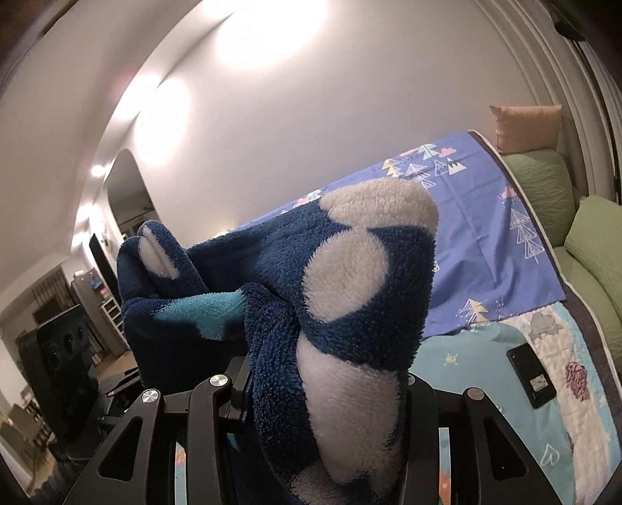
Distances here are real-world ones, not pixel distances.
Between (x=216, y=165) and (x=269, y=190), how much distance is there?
0.434 metres

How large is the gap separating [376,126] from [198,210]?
1325mm

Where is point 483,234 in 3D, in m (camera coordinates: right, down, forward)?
(0.581, -0.135, 0.663)

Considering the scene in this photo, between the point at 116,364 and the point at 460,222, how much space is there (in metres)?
4.723

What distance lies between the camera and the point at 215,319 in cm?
8.9

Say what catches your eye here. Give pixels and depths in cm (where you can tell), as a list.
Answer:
- black phone [530, 375]
- purple tree-print sheet [478, 241]: 66.4 cm
- light blue quilt [466, 365]: 39.7 cm
- orange pillow [529, 126]

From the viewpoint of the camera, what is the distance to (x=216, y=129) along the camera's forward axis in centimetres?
122.6

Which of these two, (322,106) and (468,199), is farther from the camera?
(322,106)

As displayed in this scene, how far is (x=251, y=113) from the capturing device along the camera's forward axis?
3.630 feet

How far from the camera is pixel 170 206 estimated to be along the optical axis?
1.679 meters

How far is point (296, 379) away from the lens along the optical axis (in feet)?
0.205

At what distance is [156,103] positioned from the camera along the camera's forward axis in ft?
4.084

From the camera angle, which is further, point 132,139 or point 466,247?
point 132,139

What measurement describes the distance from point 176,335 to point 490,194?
38.86 inches

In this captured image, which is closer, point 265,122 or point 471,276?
point 471,276

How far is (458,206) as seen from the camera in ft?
2.455

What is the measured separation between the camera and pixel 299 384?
0.061m

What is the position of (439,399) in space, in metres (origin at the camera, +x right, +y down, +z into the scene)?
(0.043, 0.043, 0.066)
